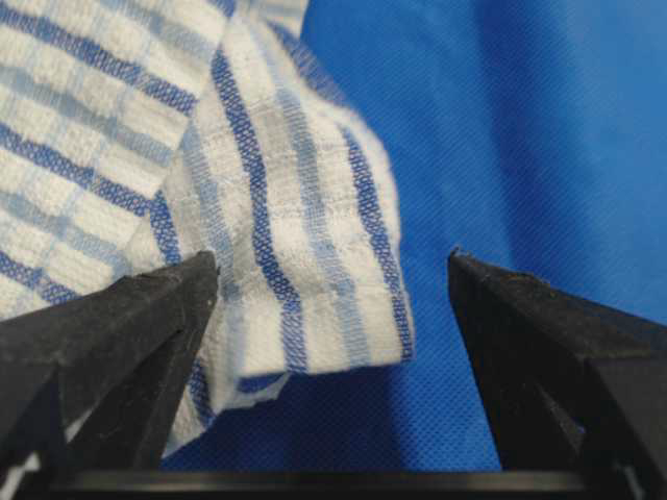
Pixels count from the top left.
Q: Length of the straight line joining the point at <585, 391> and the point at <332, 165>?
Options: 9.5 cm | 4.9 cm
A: 9.5 cm
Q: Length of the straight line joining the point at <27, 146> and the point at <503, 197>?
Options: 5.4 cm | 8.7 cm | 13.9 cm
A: 13.9 cm
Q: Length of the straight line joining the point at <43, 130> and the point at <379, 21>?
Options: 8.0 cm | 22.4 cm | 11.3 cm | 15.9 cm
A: 11.3 cm
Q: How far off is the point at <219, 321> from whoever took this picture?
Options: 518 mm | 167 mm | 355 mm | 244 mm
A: 167 mm
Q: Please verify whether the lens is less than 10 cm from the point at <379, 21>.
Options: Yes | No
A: No
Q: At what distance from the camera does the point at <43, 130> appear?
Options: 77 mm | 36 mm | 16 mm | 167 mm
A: 167 mm
